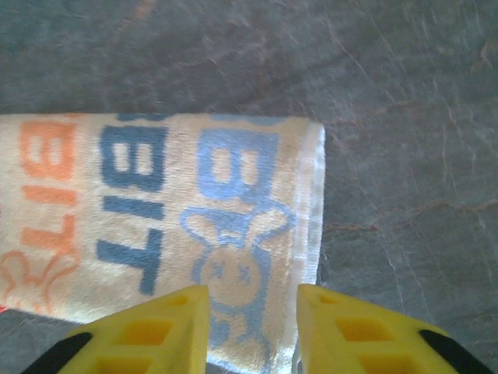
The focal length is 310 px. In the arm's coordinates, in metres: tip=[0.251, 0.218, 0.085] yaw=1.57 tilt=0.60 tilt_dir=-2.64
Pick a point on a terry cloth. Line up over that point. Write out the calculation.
Terry cloth: at (128, 209)
Spot straight below the gripper: (284, 269)
Error right in the image ≈ -0.087 m
Error up in the image ≈ 0.026 m
Image right, in the arm's axes = (cos(yaw), sin(yaw)) = (cos(1.57), sin(1.57)) = (0.001, 1.000)
Image up, in the arm's axes = (-sin(yaw), cos(yaw)) = (-1.000, 0.001)
Move = error right · image right + error up · image up = -0.087 · (0.001, 1.000) + 0.026 · (-1.000, 0.001) = (-0.026, -0.087) m
New position = tip + move = (0.251, 0.218) + (-0.026, -0.087) = (0.225, 0.131) m
Length of the move = √((-0.026)² + (-0.087)²) = 0.091 m
Lined up to begin with (within 0.02 m)? 0.091 ≥ 0.02, so no
